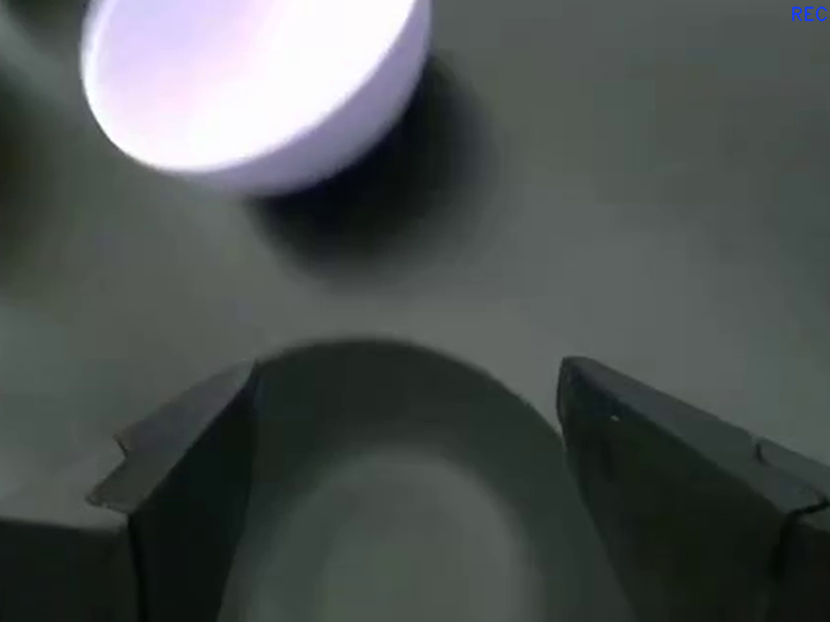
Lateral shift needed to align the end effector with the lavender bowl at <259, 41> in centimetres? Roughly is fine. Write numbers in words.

five centimetres left

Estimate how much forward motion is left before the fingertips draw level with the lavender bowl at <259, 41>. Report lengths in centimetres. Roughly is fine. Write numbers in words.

twenty-three centimetres

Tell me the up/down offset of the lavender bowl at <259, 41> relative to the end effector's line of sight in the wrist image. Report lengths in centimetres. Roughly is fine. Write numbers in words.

six centimetres up

